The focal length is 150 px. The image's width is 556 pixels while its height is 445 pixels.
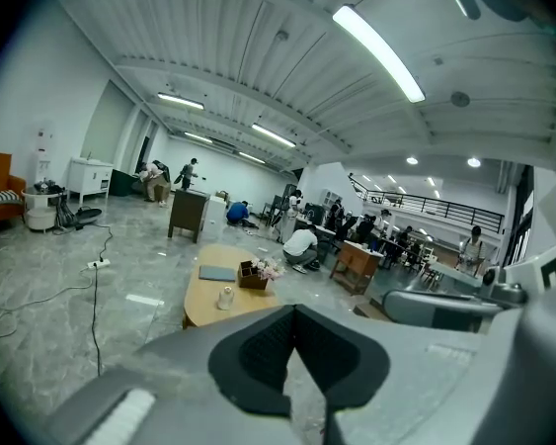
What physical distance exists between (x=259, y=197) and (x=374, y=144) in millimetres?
4167

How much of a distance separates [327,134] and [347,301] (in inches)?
119.08

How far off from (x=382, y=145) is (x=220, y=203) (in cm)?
362.7

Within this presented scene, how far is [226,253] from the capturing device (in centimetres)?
119.1

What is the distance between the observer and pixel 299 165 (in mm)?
5084

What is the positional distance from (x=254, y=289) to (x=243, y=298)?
0.353ft

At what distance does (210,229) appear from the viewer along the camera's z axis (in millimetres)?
2982

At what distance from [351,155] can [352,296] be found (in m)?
2.804

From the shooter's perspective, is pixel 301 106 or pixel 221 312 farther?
pixel 301 106

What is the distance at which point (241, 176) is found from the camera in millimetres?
5325

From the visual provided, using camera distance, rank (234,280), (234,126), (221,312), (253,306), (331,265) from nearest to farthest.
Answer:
(221,312)
(253,306)
(234,280)
(331,265)
(234,126)

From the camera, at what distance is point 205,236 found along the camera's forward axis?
2.538m

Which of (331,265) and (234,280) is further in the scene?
(331,265)

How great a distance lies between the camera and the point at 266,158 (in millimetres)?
5238

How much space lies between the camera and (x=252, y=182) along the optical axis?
17.905 feet

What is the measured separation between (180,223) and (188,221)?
0.127 m

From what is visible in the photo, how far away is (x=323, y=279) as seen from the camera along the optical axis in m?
2.312

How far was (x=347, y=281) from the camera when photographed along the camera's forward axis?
86.95 inches

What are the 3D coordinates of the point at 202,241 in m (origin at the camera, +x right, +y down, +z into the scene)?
(-1.226, 0.306, 2.300)

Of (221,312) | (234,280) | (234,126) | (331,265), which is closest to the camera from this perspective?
(221,312)

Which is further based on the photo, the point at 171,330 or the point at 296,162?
the point at 296,162

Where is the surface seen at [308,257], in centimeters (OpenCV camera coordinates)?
(50.5, 58.3, 238.9)

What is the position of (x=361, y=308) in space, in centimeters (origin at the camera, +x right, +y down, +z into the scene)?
(102.3, 105.5, 151.0)
